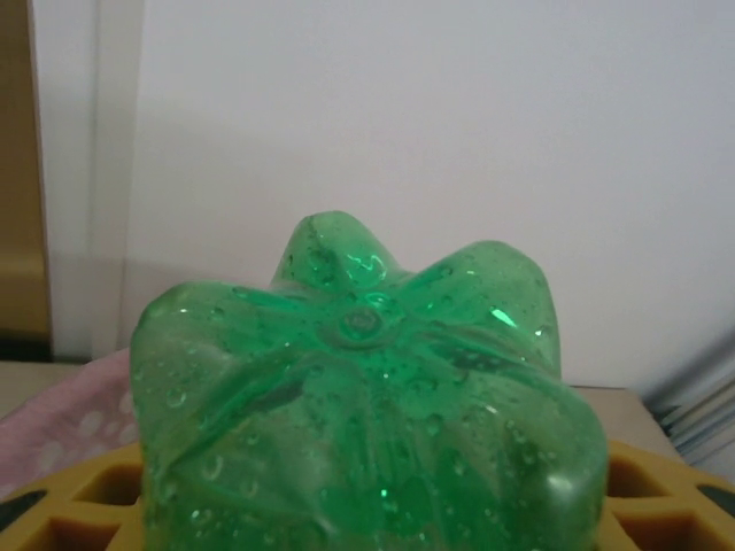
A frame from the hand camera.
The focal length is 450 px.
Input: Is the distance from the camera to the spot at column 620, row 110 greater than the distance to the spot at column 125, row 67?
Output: yes
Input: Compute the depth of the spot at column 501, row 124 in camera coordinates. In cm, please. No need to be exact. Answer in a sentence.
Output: Relative to the camera, the spot at column 501, row 124 sits at a depth of 40 cm.
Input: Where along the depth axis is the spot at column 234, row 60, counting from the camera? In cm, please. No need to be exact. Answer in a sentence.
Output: The spot at column 234, row 60 has a depth from the camera of 33 cm.
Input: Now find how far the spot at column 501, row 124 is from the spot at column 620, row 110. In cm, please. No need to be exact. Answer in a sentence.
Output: In the real scene, the spot at column 620, row 110 and the spot at column 501, row 124 are separated by 12 cm, point to point.
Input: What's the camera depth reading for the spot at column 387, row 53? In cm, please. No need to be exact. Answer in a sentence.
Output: The camera sees the spot at column 387, row 53 at a depth of 34 cm.
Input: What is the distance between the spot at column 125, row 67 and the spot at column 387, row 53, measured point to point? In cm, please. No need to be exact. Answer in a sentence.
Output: Taking depth into account, the spot at column 125, row 67 and the spot at column 387, row 53 are 19 cm apart.
